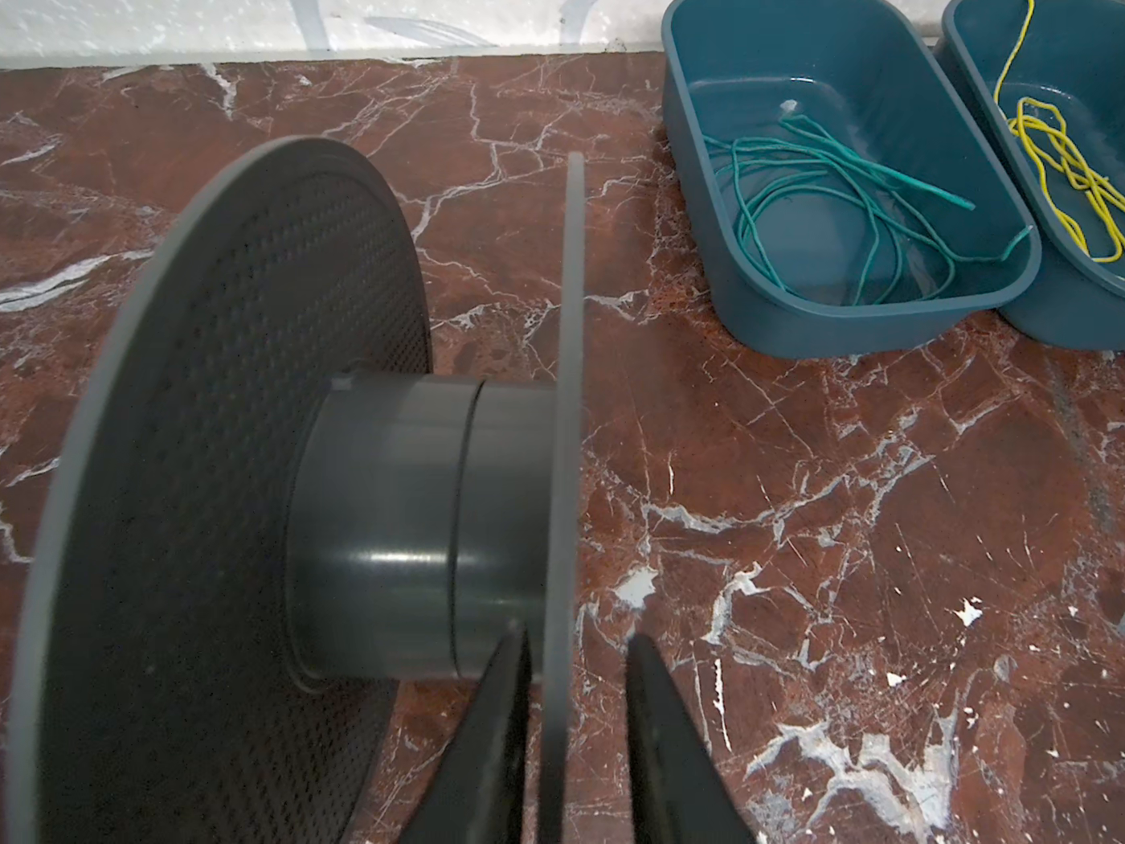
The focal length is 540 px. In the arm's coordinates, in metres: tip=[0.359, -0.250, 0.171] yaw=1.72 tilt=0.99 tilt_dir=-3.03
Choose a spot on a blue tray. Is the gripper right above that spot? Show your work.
Blue tray: pixel (769, 48)
Spot straight below the gripper: (572, 673)
Gap right in the image ≈ 0.151 m
Gap up in the image ≈ 0.374 m
Image right, in the arm's axes = (cos(yaw), sin(yaw)) = (cos(1.72), sin(1.72)) = (-0.149, 0.989)
Image up, in the arm's axes = (-sin(yaw), cos(yaw)) = (-0.989, -0.149)
Move = gap right × image right + gap up × image up = 0.151 × (-0.149, 0.989) + 0.374 × (-0.989, -0.149) = (-0.392, 0.094) m
New position = tip + move = (0.359, -0.250) + (-0.392, 0.094) = (-0.033, -0.156) m
Distance to move = √((-0.392)² + 0.094²) = 0.403 m
Lined up (within 0.02 m)? 0.403 ≥ 0.02, so no
